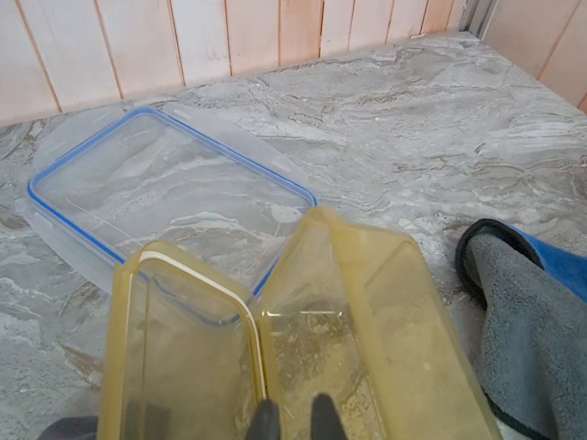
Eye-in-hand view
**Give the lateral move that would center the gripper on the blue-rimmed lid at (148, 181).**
Centering the tool tip on the blue-rimmed lid at (148, 181) calls for a sideways translation of 5.5 inches to the left.

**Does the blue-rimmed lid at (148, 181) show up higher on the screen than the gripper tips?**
Yes.

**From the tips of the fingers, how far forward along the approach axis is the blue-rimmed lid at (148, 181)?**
The remaining forward travel before the fingers are even with the blue-rimmed lid at (148, 181) is 10.8 inches.

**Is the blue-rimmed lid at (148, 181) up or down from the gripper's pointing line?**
For pointing at the blue-rimmed lid at (148, 181), the required vertical shift in the end effector's frame is down.

